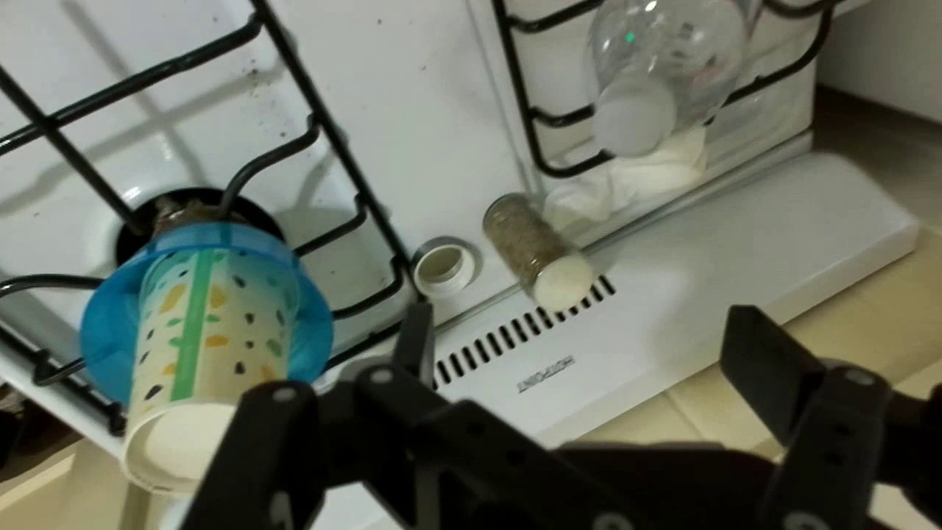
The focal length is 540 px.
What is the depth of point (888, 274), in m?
0.423
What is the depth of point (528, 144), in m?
0.368
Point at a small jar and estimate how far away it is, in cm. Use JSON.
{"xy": [525, 242], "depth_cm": 34.2}
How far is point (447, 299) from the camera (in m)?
0.417
